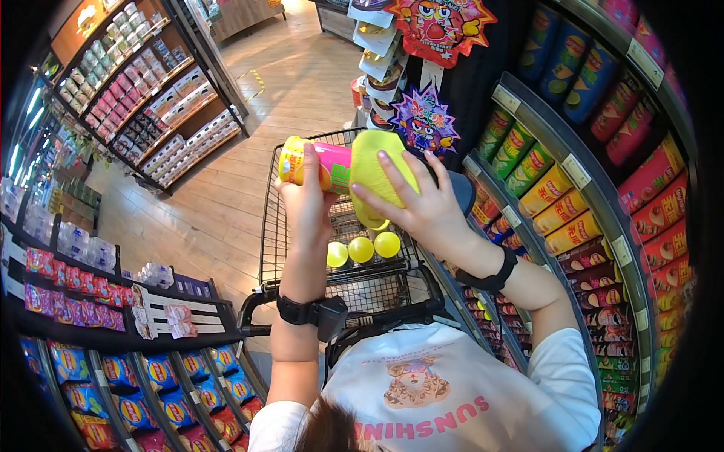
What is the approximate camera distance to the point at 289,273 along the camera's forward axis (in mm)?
275

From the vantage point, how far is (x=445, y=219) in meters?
0.275

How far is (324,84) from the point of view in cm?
207.8

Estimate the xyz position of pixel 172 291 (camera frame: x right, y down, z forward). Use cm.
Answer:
(-99.2, 42.6, 95.9)

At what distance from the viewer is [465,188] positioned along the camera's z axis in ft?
0.966

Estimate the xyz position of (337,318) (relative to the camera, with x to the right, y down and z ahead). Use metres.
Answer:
(-0.016, 0.131, 0.271)

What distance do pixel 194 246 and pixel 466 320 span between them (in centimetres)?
205.9

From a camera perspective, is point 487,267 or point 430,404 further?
point 487,267

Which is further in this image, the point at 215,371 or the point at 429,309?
the point at 215,371

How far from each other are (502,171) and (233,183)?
191.4 centimetres

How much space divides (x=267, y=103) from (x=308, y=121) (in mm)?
621

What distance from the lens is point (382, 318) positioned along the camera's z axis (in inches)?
18.19

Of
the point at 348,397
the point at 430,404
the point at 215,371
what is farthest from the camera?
the point at 215,371

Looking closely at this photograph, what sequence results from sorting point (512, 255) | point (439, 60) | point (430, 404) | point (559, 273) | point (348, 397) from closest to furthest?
1. point (430, 404)
2. point (348, 397)
3. point (512, 255)
4. point (439, 60)
5. point (559, 273)

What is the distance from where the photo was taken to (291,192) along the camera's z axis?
0.953 feet

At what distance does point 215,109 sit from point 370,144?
227.7 cm

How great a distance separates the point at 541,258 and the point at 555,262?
1.86 inches

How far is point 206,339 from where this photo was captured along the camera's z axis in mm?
994

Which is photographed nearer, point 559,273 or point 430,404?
point 430,404

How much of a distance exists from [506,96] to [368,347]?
0.561 meters

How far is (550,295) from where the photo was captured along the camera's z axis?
9.22 inches

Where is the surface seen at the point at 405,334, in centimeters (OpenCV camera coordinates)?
(9.8, 21.4, 36.6)

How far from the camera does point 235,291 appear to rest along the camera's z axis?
147.7cm
